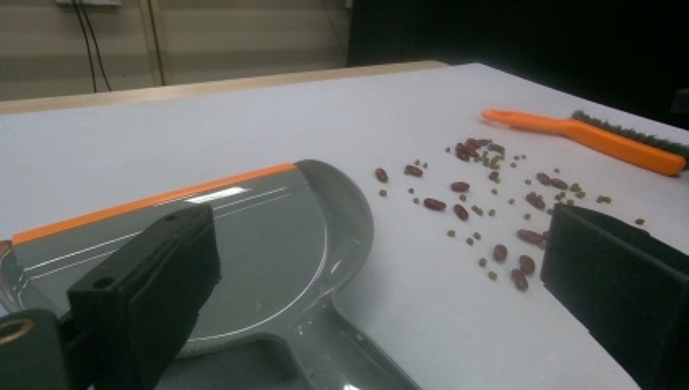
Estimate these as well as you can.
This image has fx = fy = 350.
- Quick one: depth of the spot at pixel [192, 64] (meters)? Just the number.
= 1.389
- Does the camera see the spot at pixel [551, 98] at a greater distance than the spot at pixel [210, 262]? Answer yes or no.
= yes
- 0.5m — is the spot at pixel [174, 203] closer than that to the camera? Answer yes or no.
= yes
